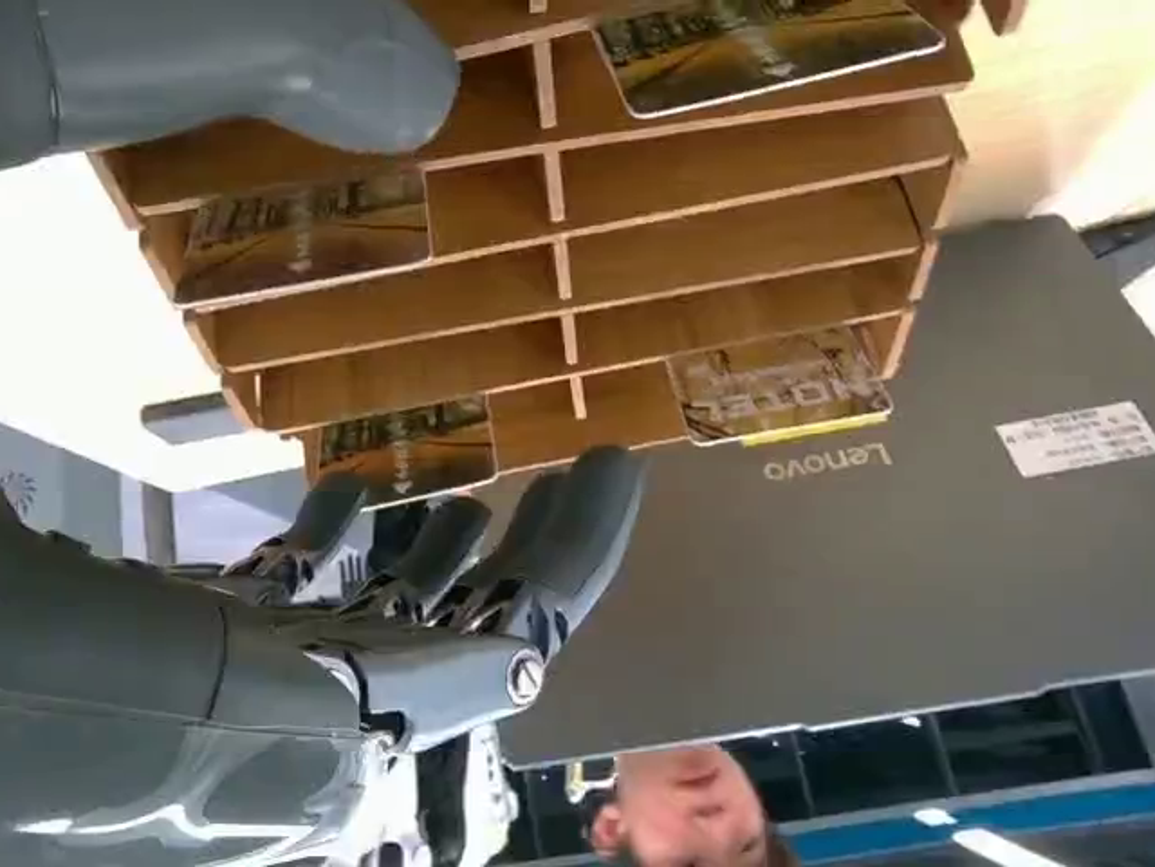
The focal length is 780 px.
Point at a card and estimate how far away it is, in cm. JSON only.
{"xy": [791, 387], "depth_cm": 21.9}
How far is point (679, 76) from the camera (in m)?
0.140
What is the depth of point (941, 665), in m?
0.328
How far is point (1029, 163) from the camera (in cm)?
38.9
